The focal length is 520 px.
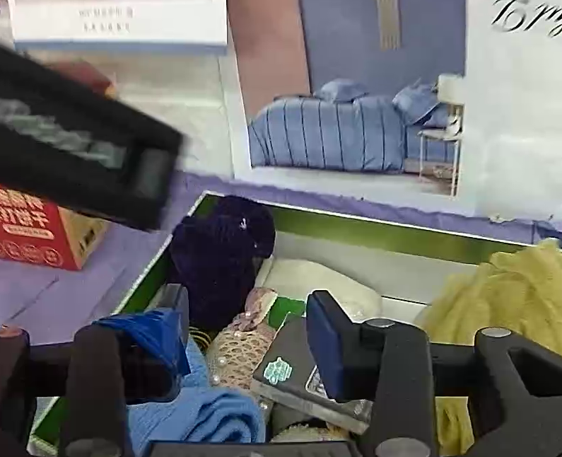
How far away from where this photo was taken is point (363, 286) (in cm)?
36.4

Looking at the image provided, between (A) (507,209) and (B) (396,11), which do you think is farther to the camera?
(A) (507,209)

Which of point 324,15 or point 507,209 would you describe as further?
point 507,209

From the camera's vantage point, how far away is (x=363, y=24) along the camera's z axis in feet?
1.107

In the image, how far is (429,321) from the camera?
0.230 m

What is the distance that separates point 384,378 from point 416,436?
0.017 metres

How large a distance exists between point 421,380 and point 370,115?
1.092ft

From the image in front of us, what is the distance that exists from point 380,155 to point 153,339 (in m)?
0.333

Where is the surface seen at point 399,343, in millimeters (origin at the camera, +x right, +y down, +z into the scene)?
(21, 21, 92)

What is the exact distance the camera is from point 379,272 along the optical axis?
35.7cm

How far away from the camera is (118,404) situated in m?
0.070

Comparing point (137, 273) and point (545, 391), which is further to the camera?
point (137, 273)

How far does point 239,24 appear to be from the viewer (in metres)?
0.372

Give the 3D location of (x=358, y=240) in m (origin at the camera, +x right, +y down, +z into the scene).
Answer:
(0.052, 0.009, 0.349)

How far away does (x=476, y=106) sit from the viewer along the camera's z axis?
352 mm

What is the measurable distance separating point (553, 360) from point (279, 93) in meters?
0.352

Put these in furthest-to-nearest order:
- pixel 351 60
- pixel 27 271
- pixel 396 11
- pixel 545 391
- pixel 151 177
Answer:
pixel 27 271 → pixel 351 60 → pixel 396 11 → pixel 151 177 → pixel 545 391

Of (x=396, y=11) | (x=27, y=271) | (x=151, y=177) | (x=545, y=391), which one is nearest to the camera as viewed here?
(x=545, y=391)

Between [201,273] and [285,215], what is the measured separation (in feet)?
0.246

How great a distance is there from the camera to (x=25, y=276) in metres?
0.395

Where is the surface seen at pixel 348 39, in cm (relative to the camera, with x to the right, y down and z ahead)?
(4.9, -13.1, 35.1)

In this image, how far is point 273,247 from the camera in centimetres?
34.7
